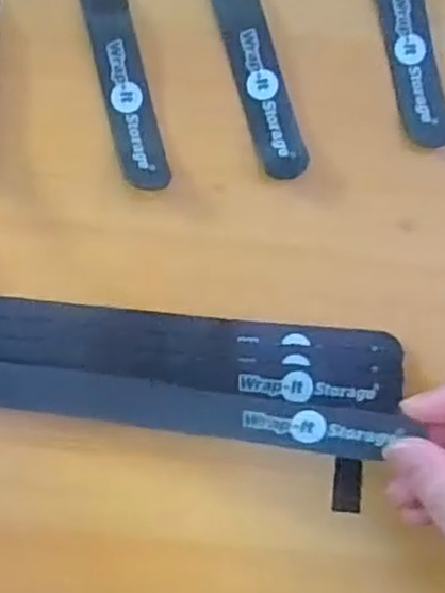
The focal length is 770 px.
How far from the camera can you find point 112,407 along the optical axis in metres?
0.30

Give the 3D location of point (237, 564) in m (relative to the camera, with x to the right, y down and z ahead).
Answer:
(0.006, 0.110, 0.324)

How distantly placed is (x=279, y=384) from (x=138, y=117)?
0.12m

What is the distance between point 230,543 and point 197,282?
0.358 feet

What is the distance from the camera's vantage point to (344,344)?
0.33 metres

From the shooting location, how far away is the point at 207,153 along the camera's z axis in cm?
32.3

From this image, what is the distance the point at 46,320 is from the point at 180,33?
5.37 inches

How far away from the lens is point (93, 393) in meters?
0.30

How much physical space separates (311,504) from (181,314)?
94 millimetres

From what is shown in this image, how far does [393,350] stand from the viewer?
1.075 ft

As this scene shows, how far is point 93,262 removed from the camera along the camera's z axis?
1.021ft

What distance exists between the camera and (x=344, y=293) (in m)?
0.33

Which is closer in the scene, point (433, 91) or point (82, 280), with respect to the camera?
point (82, 280)

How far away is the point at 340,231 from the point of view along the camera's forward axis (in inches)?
12.93

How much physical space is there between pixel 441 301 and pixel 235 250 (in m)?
0.09

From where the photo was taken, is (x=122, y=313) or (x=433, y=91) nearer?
(x=122, y=313)

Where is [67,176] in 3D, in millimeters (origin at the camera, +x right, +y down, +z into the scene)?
(-65, -50, 314)

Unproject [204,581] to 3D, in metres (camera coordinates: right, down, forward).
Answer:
(-0.008, 0.118, 0.323)

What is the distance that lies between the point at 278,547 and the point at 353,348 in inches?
3.43

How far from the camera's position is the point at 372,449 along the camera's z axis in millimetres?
295
